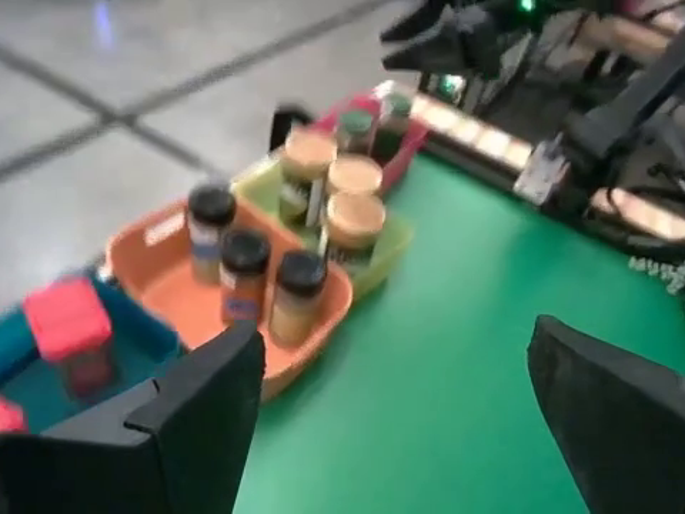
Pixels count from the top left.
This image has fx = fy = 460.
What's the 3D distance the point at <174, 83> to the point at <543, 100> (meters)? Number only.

2.059

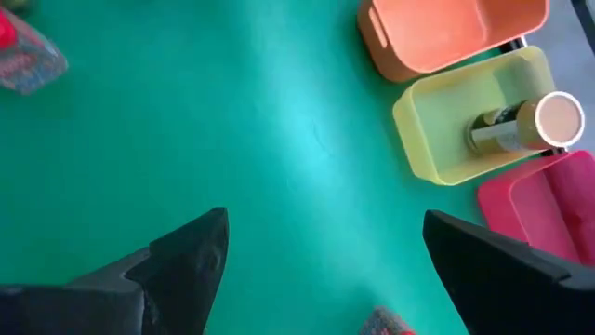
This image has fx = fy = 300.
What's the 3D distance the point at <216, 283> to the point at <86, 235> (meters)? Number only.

0.343

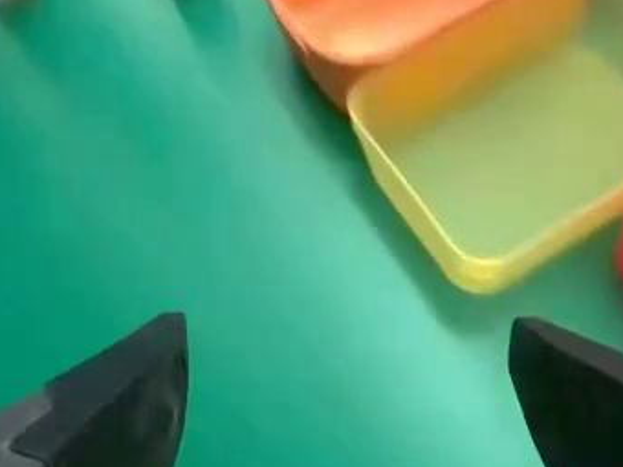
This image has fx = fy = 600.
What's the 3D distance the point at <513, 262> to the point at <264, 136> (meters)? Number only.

0.182

